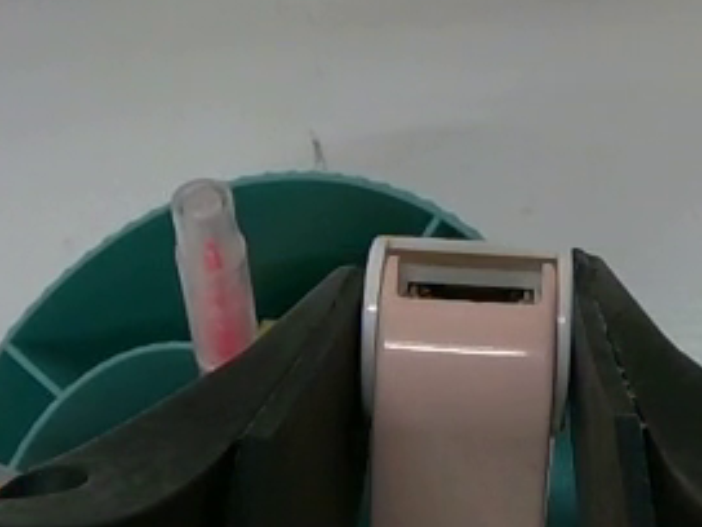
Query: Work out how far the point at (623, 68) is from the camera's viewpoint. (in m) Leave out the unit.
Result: 0.303
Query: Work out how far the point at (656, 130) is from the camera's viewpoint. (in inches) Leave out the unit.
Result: 11.5
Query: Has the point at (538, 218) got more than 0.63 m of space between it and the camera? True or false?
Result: false
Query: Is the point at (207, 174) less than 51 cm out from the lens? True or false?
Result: true
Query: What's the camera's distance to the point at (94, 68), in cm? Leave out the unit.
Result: 40.2
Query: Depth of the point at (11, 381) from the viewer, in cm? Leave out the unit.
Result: 24.1
